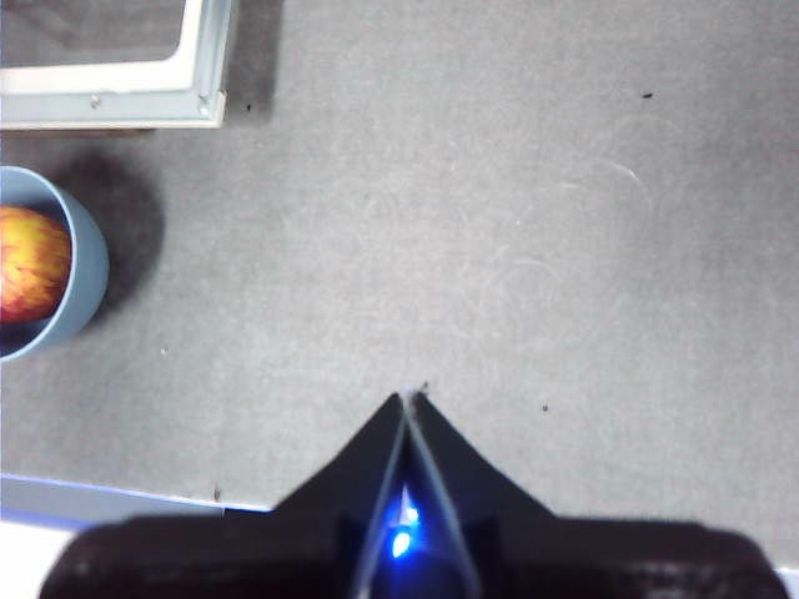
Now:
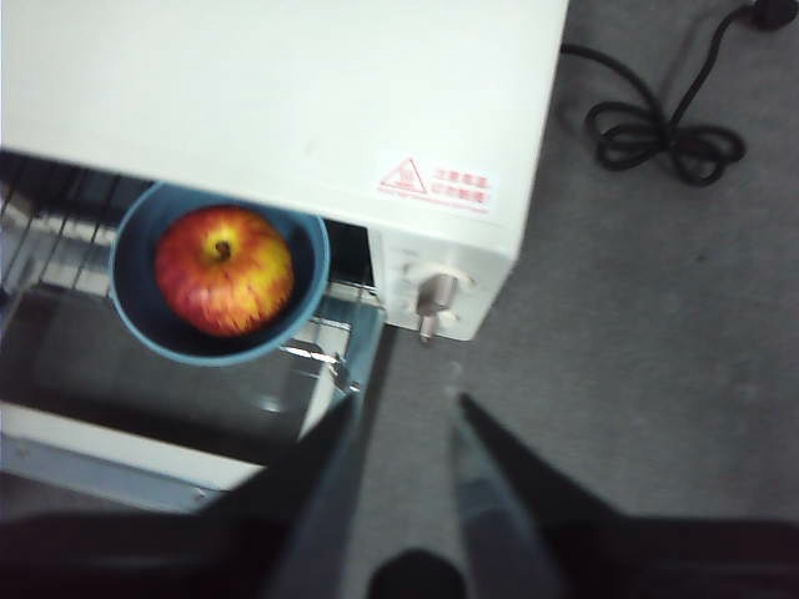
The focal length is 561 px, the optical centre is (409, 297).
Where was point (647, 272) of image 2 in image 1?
out of view
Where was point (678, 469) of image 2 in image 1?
out of view
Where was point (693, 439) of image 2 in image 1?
out of view
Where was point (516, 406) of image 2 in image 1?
out of view
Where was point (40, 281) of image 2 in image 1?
out of view
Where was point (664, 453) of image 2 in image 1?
out of view
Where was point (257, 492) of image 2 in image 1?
on the gripper
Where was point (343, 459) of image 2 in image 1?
on the gripper
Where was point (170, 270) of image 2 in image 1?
out of view
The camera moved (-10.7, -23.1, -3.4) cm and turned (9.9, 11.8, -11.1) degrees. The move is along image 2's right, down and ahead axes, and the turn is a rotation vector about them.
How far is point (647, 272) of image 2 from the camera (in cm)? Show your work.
Match in image 1: out of view, so can't triangulate
Estimated depth: about 45.9 cm
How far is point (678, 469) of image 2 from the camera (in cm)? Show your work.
Match in image 1: out of view, so can't triangulate
Estimated depth: about 41.4 cm
